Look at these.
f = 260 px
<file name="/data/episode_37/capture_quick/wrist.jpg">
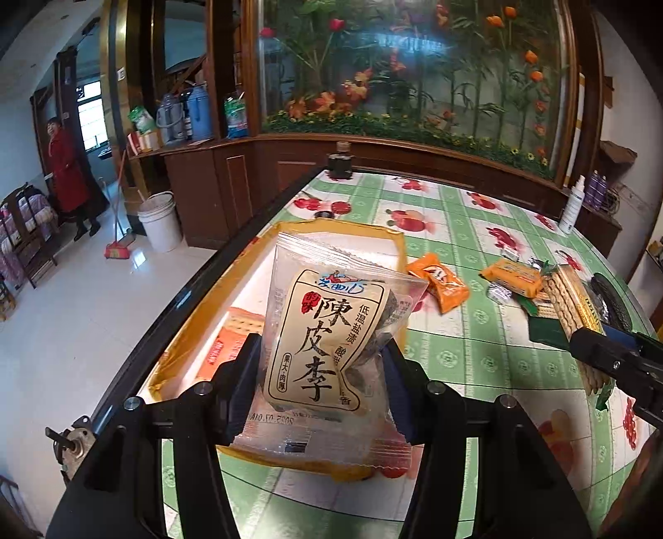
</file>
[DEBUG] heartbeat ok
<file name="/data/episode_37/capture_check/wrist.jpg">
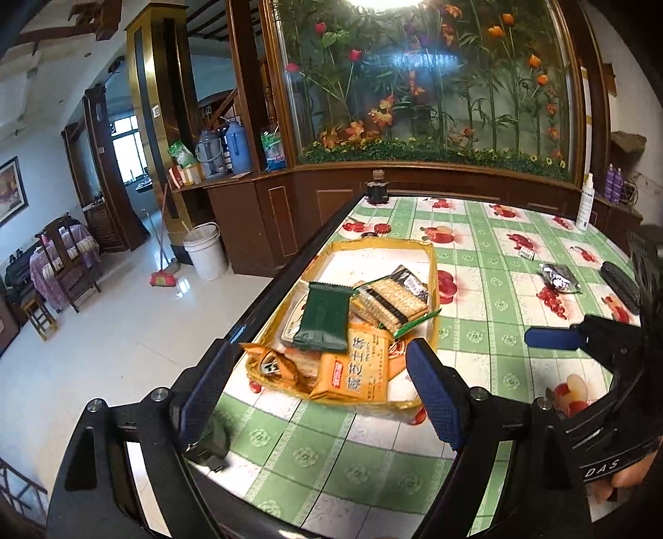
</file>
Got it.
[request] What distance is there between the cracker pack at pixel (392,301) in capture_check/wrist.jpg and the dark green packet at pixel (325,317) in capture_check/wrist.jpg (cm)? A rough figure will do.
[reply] About 8 cm.
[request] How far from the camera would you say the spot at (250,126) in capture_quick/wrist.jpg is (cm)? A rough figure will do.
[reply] It's roughly 123 cm from the lens.
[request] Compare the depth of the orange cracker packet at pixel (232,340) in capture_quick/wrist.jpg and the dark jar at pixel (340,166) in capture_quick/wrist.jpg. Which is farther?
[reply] I'd go with the dark jar.
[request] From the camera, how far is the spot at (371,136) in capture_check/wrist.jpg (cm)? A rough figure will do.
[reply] That's 125 cm.
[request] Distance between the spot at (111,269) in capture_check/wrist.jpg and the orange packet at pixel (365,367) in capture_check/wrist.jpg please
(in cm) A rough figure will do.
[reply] 360 cm or so.
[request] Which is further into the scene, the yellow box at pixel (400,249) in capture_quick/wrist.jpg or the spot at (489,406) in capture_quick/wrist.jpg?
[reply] The yellow box at pixel (400,249) in capture_quick/wrist.jpg, by depth.
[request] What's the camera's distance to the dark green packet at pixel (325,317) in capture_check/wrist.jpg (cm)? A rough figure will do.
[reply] About 25 cm.
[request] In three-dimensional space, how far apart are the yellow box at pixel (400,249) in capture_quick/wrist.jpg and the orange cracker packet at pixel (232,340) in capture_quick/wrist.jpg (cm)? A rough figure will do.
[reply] I get 22 cm.
